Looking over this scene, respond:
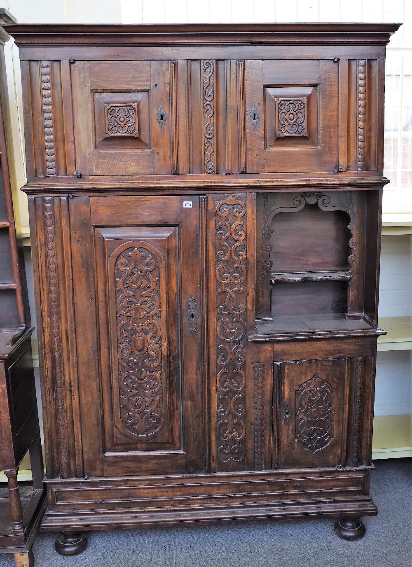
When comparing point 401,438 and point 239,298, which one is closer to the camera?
point 239,298

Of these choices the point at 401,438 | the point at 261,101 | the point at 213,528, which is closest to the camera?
the point at 261,101

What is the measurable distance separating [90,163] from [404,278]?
2159 millimetres

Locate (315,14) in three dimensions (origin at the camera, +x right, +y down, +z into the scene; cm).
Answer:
(65, -159, 304)

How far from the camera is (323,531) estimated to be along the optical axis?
103 inches

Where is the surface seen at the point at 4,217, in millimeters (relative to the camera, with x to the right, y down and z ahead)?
(-997, -326, 2551)

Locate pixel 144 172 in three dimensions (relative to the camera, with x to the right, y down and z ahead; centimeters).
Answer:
(-27, -48, 223)

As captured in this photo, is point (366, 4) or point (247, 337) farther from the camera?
point (366, 4)

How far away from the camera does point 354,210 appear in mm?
2486

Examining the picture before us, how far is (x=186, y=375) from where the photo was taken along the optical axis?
2.39m

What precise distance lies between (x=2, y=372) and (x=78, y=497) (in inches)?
28.4

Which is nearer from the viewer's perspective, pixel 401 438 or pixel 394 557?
pixel 394 557

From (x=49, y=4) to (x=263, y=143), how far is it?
1497mm

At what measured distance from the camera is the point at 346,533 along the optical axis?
8.39 feet

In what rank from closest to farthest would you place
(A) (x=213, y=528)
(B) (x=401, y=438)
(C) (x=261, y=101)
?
1. (C) (x=261, y=101)
2. (A) (x=213, y=528)
3. (B) (x=401, y=438)

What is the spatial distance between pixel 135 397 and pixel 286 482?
85cm

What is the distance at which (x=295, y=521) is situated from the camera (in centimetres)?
270

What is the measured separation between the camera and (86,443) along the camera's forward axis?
7.88ft

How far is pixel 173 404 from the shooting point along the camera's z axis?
2.41 metres

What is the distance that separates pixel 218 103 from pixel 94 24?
0.58 metres

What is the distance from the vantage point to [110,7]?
9.36 ft

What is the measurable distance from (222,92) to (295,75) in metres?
0.32

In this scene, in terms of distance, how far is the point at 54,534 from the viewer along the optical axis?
8.66 ft
